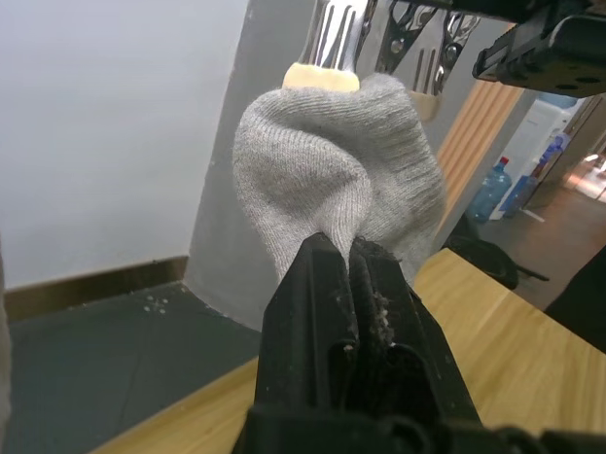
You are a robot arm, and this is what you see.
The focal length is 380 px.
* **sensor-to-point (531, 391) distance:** 32.1cm.
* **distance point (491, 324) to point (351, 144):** 36.3cm.
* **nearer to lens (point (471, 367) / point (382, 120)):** Point (382, 120).
